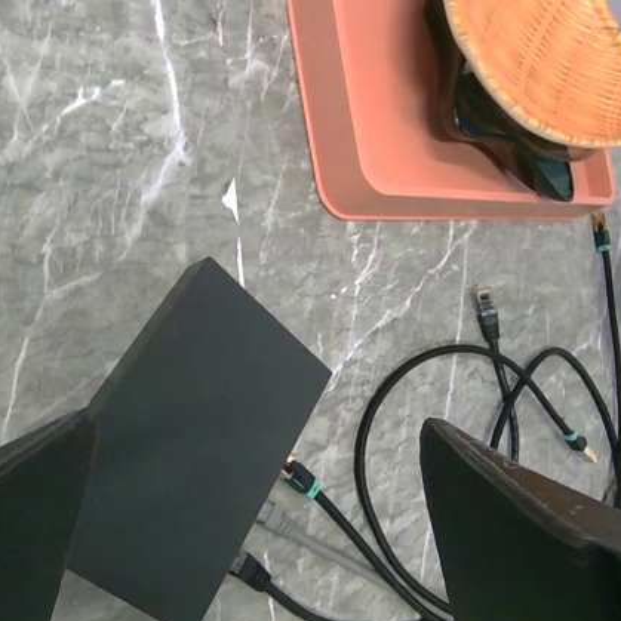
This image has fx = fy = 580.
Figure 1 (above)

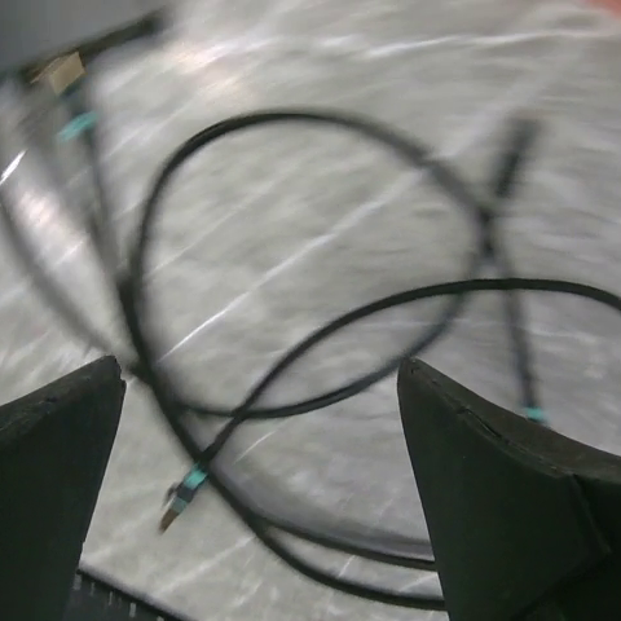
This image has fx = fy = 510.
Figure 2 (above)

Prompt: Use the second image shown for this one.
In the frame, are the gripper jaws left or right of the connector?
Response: Right.

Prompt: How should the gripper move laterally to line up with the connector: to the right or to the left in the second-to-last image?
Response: Right.

